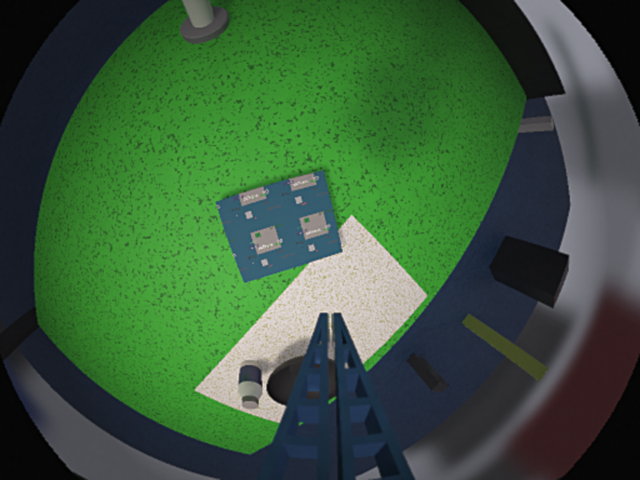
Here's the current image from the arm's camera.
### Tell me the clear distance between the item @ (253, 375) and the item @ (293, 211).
Roughly 18.5 centimetres

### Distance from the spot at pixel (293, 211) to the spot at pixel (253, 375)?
Roughly 30.4 centimetres

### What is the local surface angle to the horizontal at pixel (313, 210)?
Roughly 0 degrees

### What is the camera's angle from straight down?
Roughly 19 degrees

